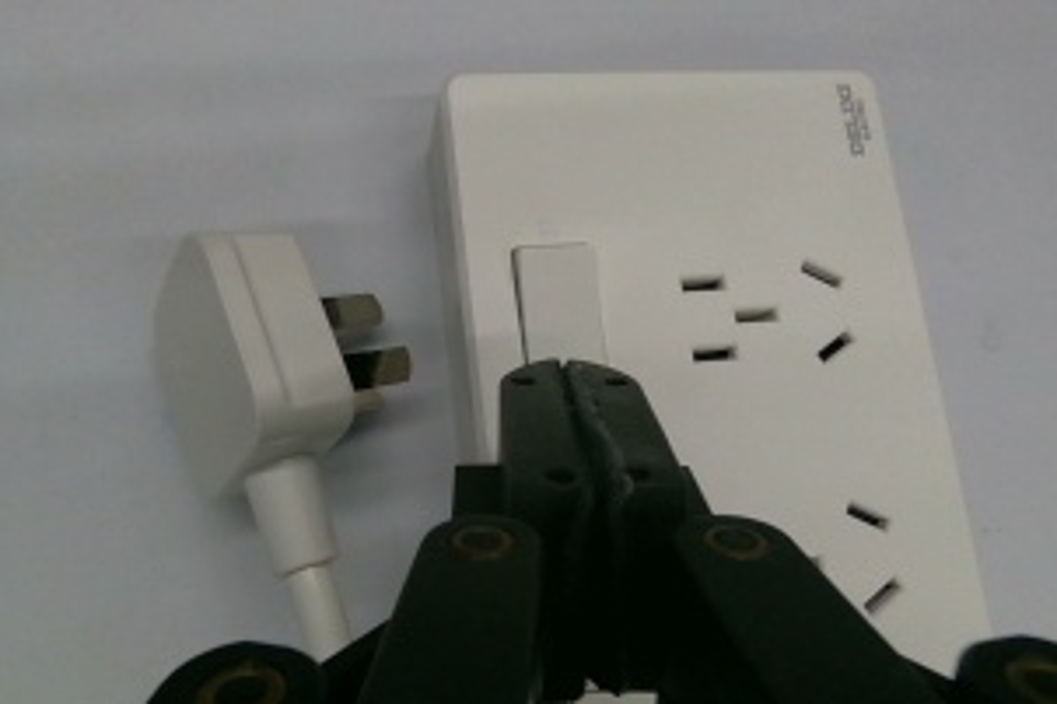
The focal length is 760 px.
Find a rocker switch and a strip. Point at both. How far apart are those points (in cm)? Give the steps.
Rocker switch: pixel (554, 302), depth ~ 12.9 cm
Strip: pixel (747, 211), depth ~ 13.8 cm
Offset in the image plane ~ 4.0 cm
Depth offset = 13.8 - 12.9 = 0.9 cm
Distance = sqrt(offset in the image plane**2 + depth offset**2) = sqrt(4.0**2 + 0.9**2) = 4.1 cm
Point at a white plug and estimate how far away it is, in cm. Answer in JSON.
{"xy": [239, 359], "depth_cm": 10.7}
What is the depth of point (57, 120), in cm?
14.6
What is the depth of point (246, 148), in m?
0.151
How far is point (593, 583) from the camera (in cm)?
8.1
